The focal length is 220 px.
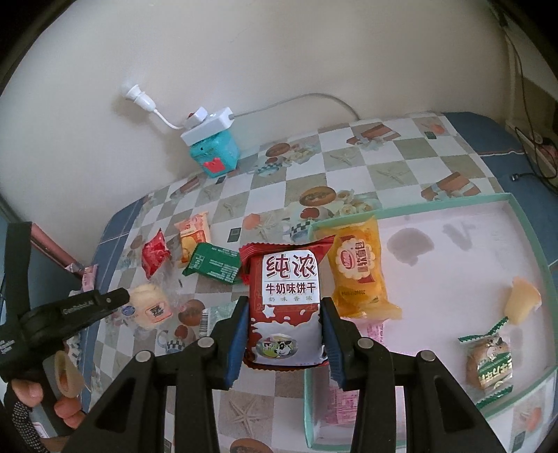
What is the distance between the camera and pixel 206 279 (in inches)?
11.58

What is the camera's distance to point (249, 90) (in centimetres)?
33.9

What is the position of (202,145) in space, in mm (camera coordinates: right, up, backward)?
(-161, 201, -374)

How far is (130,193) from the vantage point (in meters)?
0.56

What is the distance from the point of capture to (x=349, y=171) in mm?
307

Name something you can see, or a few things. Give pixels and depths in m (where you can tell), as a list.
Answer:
- pale wrapped sweet (521, 303)
- yellow cake packet (359, 268): 0.177 m
- green-rimmed tray (523, 223)
- red-and-white milk biscuit packet (287, 303): 0.108 m
- green-wrapped cookie (490, 362)

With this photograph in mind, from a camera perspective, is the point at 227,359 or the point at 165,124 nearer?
the point at 227,359

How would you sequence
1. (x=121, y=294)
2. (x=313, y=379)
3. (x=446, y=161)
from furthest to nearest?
(x=446, y=161), (x=121, y=294), (x=313, y=379)

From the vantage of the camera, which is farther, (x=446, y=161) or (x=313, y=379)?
(x=446, y=161)

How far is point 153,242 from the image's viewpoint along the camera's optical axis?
33.3 cm

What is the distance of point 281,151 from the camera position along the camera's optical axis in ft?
1.32

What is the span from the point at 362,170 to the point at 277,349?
290 mm

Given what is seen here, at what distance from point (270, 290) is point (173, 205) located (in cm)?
44.1

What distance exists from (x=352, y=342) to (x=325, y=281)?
15.0cm

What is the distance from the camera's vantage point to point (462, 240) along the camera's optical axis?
18.6cm

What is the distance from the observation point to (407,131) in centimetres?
31.2

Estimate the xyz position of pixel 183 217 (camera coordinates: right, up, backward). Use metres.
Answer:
(-0.202, 0.058, -0.404)
